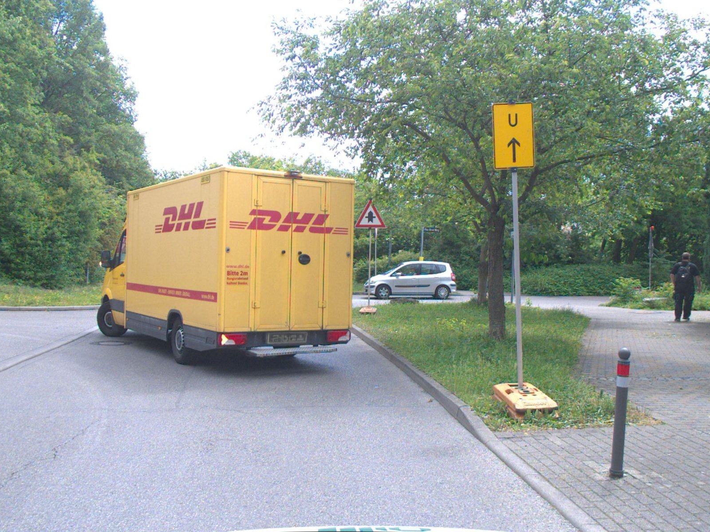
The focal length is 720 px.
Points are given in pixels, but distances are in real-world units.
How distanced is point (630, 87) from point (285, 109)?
6.06 m

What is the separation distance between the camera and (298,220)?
9657 mm

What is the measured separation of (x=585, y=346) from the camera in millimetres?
12869

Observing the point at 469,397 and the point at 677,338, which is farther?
the point at 677,338

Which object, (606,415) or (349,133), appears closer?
(606,415)

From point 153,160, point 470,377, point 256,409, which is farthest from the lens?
point 153,160

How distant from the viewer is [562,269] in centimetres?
3421

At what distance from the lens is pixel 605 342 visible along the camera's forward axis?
1351 cm

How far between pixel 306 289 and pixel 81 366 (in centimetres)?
351

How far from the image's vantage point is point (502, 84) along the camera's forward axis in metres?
9.53

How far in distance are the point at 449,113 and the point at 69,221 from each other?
50.3 feet

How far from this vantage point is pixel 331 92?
13162 millimetres

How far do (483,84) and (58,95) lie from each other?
25728 millimetres

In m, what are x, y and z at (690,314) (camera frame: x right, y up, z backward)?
(8.98, -1.23, -19.42)

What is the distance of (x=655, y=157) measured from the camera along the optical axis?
11068 mm

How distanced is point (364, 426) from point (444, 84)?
451 cm

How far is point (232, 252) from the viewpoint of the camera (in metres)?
9.09

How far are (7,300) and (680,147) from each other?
16.6 meters

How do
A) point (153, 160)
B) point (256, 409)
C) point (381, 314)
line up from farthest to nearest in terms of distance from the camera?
point (153, 160)
point (381, 314)
point (256, 409)

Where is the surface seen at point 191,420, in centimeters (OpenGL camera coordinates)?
(-160, -145, -702)

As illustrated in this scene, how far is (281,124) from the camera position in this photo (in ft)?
44.0

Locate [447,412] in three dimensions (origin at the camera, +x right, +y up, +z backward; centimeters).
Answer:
(96, -146, -751)

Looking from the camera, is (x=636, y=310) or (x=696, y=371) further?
(x=636, y=310)
